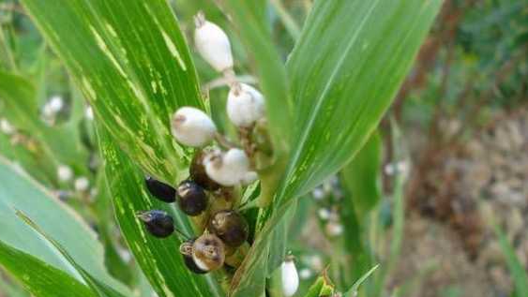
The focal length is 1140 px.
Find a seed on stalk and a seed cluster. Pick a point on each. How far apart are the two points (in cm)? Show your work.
Seed on stalk: at (212, 44), depth ≈ 20.7 cm
Seed cluster: at (211, 167), depth ≈ 20.0 cm
Offset in the image plane ≈ 2.3 cm
Depth offset = 20.7 - 20.0 = 0.7 cm
Distance = √(offset in the image plane² + depth offset²) = √(2.3² + 0.7²) = 2.4 cm
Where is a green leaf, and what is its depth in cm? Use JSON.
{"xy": [168, 259], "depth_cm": 26.3}
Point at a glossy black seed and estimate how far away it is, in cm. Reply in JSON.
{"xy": [201, 171], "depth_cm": 20.8}
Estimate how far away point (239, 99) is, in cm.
19.2
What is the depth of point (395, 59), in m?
0.213
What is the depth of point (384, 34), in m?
0.216
